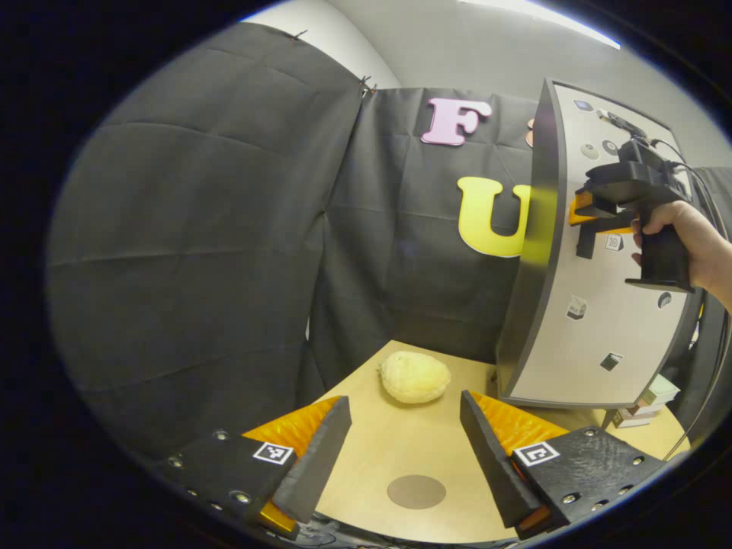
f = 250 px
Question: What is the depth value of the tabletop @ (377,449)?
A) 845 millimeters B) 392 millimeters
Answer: B

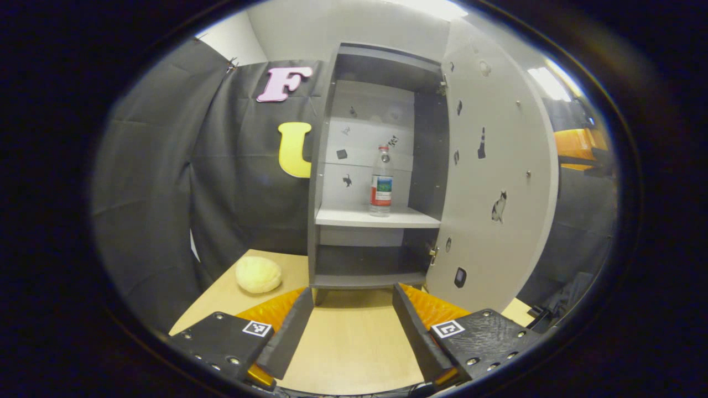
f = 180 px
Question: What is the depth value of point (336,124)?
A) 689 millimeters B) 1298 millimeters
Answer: A

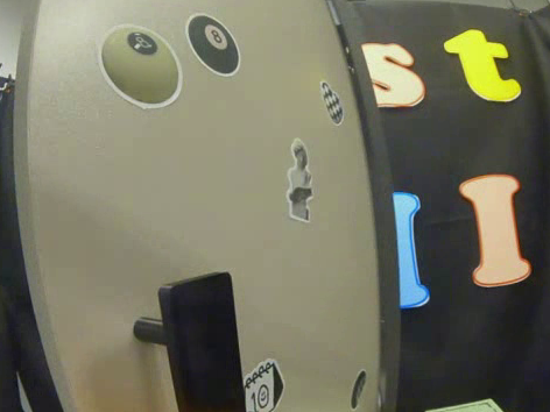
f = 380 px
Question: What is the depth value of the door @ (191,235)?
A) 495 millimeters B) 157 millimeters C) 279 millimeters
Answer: B

